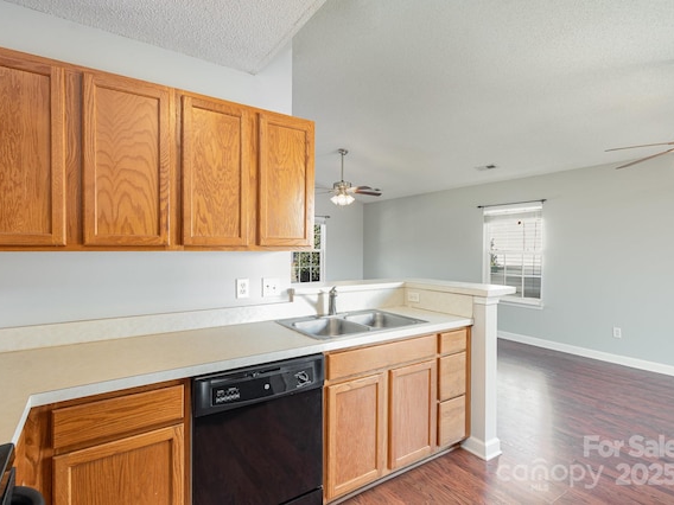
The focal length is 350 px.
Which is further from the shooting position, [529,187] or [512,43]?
[529,187]

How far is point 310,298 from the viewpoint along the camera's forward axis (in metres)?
2.37

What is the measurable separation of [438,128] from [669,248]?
2852 millimetres

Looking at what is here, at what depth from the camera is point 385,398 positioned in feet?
6.48

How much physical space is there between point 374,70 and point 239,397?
2.63 meters

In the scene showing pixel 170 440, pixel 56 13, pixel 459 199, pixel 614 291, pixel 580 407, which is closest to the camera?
pixel 170 440

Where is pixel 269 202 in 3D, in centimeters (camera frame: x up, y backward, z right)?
(28, -195, -38)

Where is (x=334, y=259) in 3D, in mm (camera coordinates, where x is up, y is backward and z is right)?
(-140, -7556, -74)

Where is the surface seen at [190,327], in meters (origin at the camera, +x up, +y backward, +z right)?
(-0.42, -1.94, -0.83)

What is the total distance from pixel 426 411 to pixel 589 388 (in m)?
2.42

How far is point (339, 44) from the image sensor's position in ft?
8.34

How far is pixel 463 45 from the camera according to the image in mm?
2470

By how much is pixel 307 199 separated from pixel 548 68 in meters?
2.13

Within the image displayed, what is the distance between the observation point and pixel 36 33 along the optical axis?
1.59 metres

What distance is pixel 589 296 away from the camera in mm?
4534

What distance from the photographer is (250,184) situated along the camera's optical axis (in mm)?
1886

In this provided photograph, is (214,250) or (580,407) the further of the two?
(580,407)

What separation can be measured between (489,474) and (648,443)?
135cm

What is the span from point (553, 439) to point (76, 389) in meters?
2.99

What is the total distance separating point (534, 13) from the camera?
2.14m

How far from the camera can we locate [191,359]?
56.4 inches

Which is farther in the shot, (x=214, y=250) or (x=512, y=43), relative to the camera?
(x=512, y=43)

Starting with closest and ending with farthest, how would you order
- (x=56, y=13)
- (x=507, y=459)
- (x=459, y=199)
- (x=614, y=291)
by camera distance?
(x=56, y=13) < (x=507, y=459) < (x=614, y=291) < (x=459, y=199)
